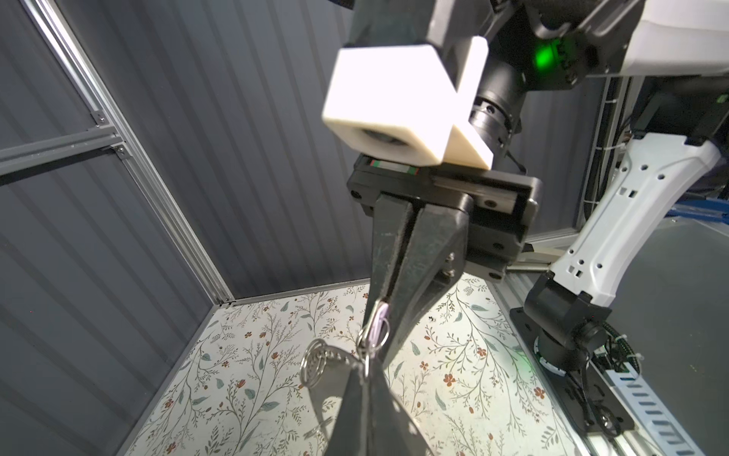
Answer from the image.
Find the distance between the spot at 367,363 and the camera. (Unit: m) The spot at 367,363 sits about 0.09 m away.
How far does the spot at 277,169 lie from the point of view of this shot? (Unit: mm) Its depth is about 593 mm.
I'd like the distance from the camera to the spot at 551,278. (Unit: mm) It's roughly 360 mm from the lens.
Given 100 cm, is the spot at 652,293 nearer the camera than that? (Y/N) Y
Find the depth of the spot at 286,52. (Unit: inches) Around 19 in.
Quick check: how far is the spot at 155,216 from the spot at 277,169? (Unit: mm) Just about 320 mm.
